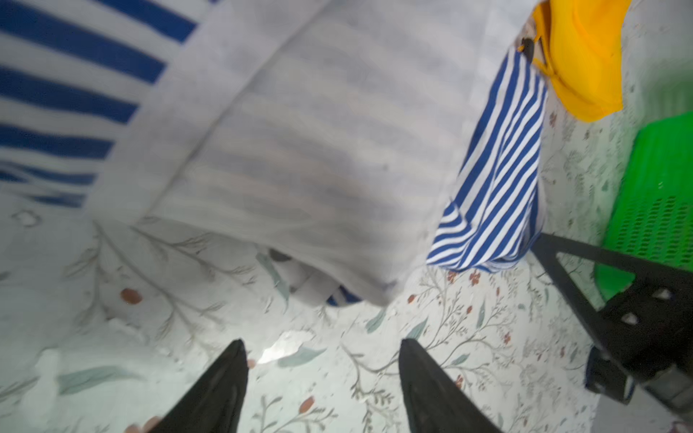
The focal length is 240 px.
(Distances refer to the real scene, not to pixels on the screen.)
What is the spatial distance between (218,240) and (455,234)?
133 millimetres

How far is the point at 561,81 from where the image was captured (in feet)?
0.869

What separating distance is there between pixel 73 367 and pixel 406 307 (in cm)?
18.5

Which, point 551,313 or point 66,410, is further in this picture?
point 551,313

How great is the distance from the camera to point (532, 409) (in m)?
0.320

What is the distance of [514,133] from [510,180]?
2.8 cm

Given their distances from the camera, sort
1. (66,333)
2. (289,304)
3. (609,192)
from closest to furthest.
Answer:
(66,333), (289,304), (609,192)

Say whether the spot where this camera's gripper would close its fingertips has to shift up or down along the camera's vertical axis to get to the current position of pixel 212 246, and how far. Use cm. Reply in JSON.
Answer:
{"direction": "up", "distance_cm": 3.7}

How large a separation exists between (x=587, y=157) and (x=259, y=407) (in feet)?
1.553

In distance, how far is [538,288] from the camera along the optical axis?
0.969ft

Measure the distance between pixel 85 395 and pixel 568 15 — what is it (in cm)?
43.9

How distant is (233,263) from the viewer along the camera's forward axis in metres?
0.123

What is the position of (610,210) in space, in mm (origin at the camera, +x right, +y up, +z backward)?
(468, 7, -400)

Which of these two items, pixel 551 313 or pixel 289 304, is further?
pixel 551 313

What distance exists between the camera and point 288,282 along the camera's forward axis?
0.137 meters

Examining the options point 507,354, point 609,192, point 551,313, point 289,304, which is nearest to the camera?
point 289,304

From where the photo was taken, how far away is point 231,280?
0.403 feet

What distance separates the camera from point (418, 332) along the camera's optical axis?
0.195m

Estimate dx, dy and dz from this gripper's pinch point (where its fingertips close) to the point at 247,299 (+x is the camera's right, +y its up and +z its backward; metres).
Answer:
(-0.041, 0.009, -0.033)

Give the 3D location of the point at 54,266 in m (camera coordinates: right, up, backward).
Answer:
(-0.103, -0.018, -0.092)

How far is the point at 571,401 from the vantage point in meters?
0.390

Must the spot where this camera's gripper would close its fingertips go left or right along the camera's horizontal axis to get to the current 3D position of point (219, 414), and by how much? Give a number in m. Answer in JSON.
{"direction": "left", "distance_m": 0.024}

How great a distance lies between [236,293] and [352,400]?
4.50 inches

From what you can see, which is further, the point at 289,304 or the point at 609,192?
the point at 609,192

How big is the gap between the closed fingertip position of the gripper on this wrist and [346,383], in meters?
0.092

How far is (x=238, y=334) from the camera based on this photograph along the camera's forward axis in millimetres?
127

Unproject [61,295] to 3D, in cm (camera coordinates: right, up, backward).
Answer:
(-10.2, -2.9, -9.3)
